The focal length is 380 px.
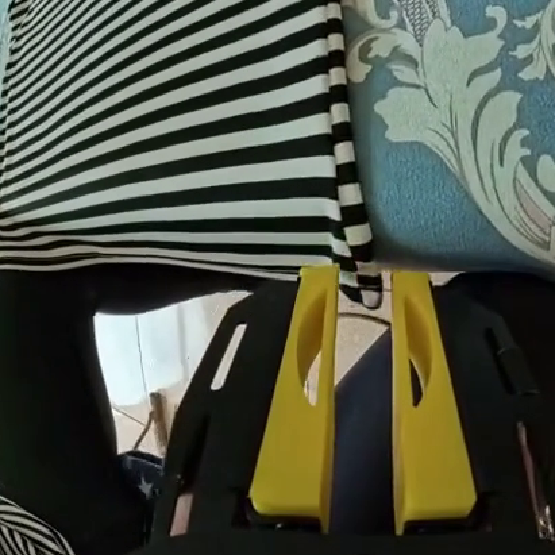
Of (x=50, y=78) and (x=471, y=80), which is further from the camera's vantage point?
(x=50, y=78)

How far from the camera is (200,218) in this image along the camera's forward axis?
0.261 metres

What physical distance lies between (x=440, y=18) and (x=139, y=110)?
0.232m

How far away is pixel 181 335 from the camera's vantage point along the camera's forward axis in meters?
1.232

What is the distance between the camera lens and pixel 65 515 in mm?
334

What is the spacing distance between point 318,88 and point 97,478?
1.453ft

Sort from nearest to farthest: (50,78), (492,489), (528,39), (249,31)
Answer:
1. (492,489)
2. (528,39)
3. (249,31)
4. (50,78)

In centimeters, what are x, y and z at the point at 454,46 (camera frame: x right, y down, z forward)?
(8.2, -11.7, 15.3)

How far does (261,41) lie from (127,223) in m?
0.181

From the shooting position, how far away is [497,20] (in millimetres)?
139

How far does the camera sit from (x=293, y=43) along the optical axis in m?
0.199

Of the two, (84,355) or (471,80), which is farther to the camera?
(84,355)

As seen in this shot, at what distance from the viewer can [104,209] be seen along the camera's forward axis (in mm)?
327

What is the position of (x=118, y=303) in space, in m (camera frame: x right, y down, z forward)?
(-0.252, 0.038, 0.580)

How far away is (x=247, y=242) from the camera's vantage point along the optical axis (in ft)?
0.807

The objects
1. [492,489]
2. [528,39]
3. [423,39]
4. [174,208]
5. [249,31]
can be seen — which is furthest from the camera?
[174,208]

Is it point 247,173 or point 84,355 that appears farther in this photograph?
point 84,355

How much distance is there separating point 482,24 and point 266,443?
20.2 cm

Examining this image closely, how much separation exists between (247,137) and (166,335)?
114.5 centimetres

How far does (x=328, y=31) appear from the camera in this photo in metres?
0.185

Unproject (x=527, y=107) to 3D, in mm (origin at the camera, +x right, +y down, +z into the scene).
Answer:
(110, -80, 137)

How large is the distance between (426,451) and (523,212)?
0.134m

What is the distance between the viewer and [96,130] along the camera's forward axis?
324mm
